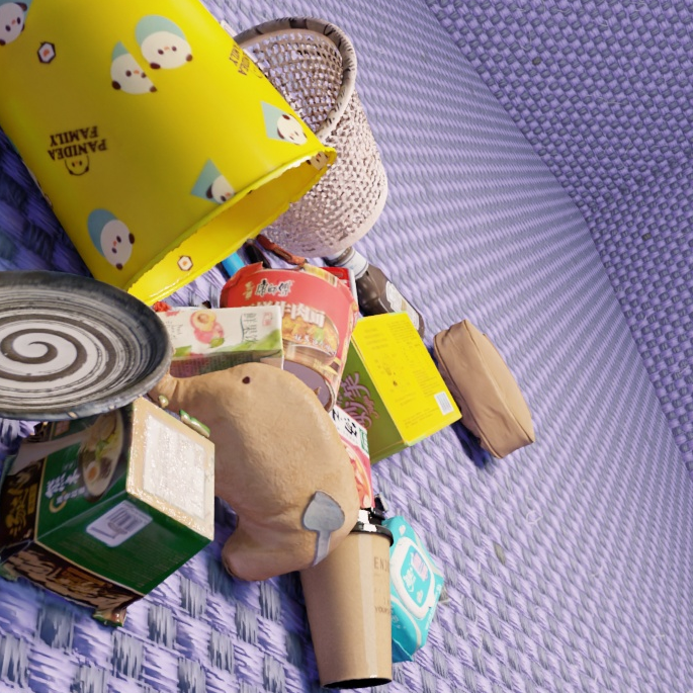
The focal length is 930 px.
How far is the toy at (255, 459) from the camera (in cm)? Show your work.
Edge pixels: (222, 370), (308, 568)
True size across the line of sight ≈ 17.5 cm
Size in the image = sqrt((308 - 222)^2 + (568 - 370)^2) = 216 px
Depth = focal length * true size / size in the image = 930 * 17.5 / 216 = 75.3 cm
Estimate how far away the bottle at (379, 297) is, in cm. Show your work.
Edge pixels: (344, 250), (422, 337)
True size across the line of sight ≈ 15.9 cm
Size in the image = sqrt((422 - 344)^2 + (337 - 250)^2) = 117 px
Depth = focal length * true size / size in the image = 930 * 15.9 / 117 = 126.4 cm
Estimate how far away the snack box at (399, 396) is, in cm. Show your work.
Edge pixels: (359, 319), (424, 438)
True size across the line of sight ≈ 16.3 cm
Size in the image = sqrt((424 - 359)^2 + (438 - 319)^2) = 136 px
Depth = focal length * true size / size in the image = 930 * 16.3 / 136 = 111.5 cm
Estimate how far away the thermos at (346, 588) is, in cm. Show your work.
Edge pixels: (361, 509), (364, 687)
True size across the line of sight ≈ 15.5 cm
Size in the image = sqrt((364 - 361)^2 + (687 - 509)^2) = 178 px
Depth = focal length * true size / size in the image = 930 * 15.5 / 178 = 81.0 cm
